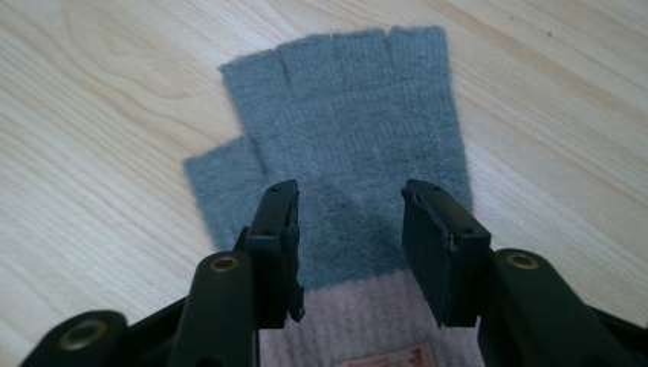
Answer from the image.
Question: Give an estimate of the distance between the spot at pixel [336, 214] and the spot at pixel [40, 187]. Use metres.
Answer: roughly 0.127 metres

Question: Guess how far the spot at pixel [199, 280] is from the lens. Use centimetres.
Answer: roughly 6.3 centimetres

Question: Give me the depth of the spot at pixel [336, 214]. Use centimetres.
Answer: roughly 11.6 centimetres

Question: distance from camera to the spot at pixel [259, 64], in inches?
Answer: roughly 5.8 inches

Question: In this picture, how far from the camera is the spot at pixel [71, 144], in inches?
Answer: roughly 5.6 inches

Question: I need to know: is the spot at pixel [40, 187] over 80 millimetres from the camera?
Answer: yes

